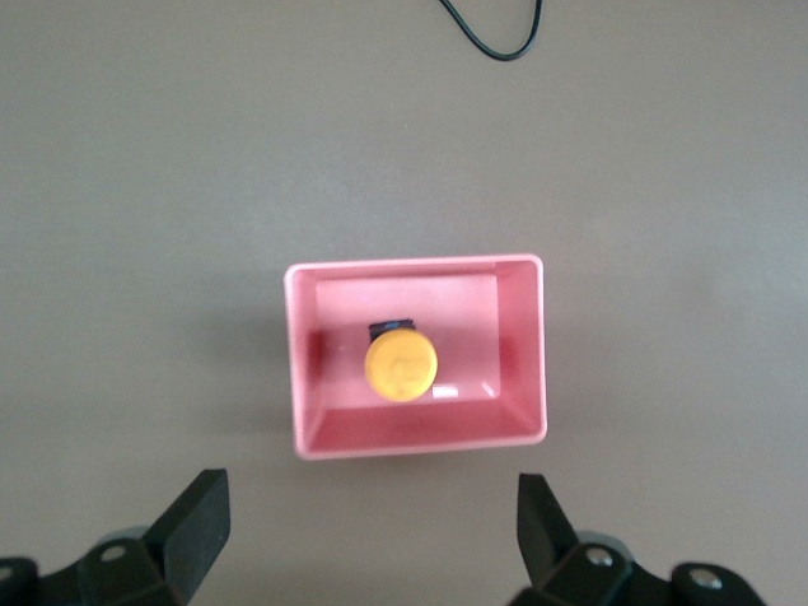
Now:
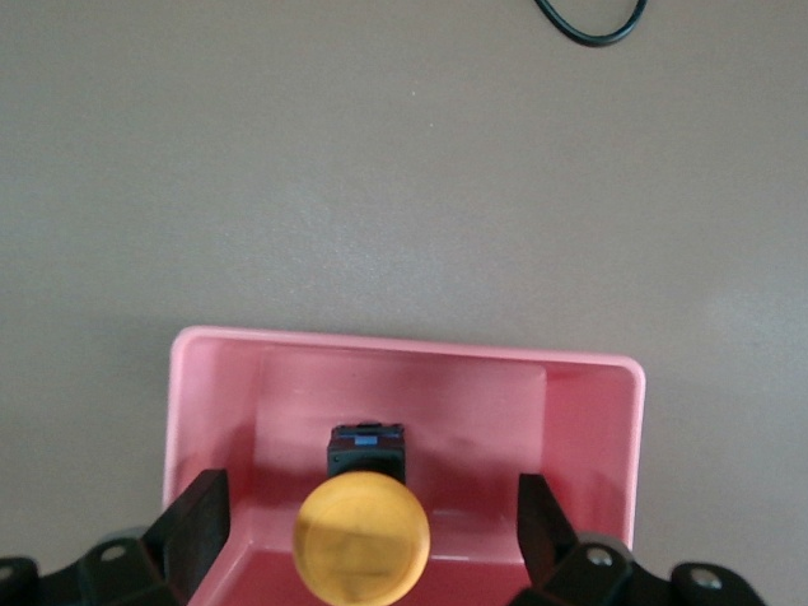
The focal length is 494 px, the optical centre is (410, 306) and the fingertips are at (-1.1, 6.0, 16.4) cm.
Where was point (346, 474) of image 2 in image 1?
[387, 332]
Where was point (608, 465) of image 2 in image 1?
[530, 319]
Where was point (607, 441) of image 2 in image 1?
[528, 306]
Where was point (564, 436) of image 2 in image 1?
[508, 312]
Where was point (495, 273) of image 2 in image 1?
[458, 218]
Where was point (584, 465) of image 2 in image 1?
[519, 326]
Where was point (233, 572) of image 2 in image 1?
[320, 418]
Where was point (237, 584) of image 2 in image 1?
[324, 423]
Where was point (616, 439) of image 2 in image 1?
[531, 303]
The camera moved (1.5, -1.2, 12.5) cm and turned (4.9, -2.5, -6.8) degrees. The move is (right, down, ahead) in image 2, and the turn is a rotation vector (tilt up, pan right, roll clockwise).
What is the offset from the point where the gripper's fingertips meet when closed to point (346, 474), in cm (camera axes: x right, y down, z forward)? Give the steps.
Same point in image 1: (387, 332)
Lens distortion: small
Without the rotation = (387, 332) rotated by (-4.9, 2.5, 6.8) degrees = (403, 373)
Disparity in y = 373 - 474 = -101 px
Pixels from centre = 373 - 306 = 67 px
Depth = (focal length · move down - pixels from centre · move ahead) / disparity = (494 · (-1.2) - 67 · 12.5) / (-101) = (-592.8 - 837.5) / (-101) = -1430.3 / (-101) = 14.2 cm
Right of the camera = (x - centre x) · depth / focal length = (346 - 410) · 14.2 / 494 = -1.8 cm
Down from the camera = (y - centre y) · depth / focal length = (474 - 306) · 14.2 / 494 = 4.8 cm
Offset = (right, down, depth) - fingertips = (-1.8, 4.8, 14.2) - (-1.1, 6.0, 16.4) = (-0.7, -1.2, -2.2) cm
If I closed now, would that point be between the fingertips? maybe
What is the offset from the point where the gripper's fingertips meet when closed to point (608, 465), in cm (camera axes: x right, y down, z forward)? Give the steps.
Same point in image 1: (530, 319)
Lens distortion: small
Without the rotation = (530, 319) rotated by (-4.9, 2.5, 6.8) degrees = (549, 378)
Disparity in y = 378 - 465 = -87 px
Pixels from centre = 378 - 306 = 72 px
Depth = (focal length · move down - pixels from centre · move ahead) / disparity = (494 · (-1.2) - 72 · 12.5) / (-87) = (-592.8 - 900) / (-87) = -1492.8 / (-87) = 17.2 cm
Right of the camera = (x - centre x) · depth / focal length = (608 - 410) · 17.2 / 494 = 6.9 cm
Down from the camera = (y - centre y) · depth / focal length = (465 - 306) · 17.2 / 494 = 5.5 cm
Offset = (right, down, depth) - fingertips = (6.9, 5.5, 17.2) - (-1.1, 6.0, 16.4) = (8.0, -0.5, 0.8) cm
If I closed now, would that point be between the fingertips? no
